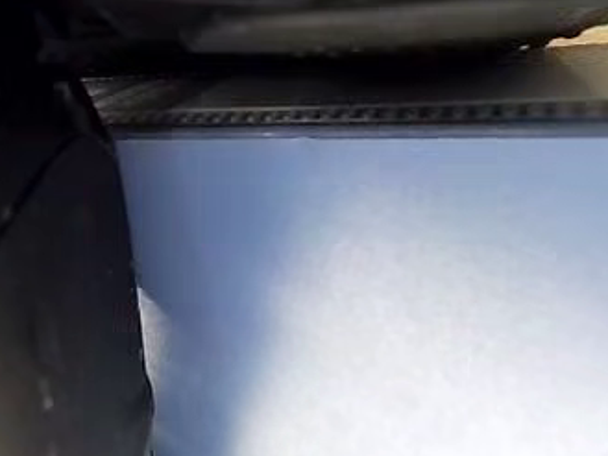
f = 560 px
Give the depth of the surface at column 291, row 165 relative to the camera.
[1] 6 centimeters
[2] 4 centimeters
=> [1]
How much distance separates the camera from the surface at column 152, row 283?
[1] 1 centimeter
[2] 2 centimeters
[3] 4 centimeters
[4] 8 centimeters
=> [4]
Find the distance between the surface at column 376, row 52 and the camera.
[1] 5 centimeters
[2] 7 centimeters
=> [2]
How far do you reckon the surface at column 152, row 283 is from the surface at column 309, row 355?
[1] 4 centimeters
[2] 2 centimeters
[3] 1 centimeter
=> [2]
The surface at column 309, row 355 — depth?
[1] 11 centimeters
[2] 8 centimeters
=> [2]
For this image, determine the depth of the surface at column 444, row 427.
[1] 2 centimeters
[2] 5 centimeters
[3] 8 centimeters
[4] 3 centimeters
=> [3]
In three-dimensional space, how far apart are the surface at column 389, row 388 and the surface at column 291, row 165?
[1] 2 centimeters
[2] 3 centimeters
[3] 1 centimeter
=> [2]
